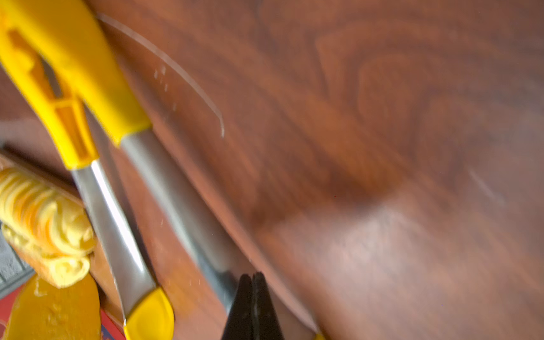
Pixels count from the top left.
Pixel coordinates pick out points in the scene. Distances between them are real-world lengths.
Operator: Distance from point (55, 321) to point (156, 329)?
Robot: Close to 18 centimetres.
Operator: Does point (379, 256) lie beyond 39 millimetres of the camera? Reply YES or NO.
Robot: YES
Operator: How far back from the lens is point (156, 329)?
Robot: Its depth is about 20 centimetres.
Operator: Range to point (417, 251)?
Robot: It's about 8 centimetres away.
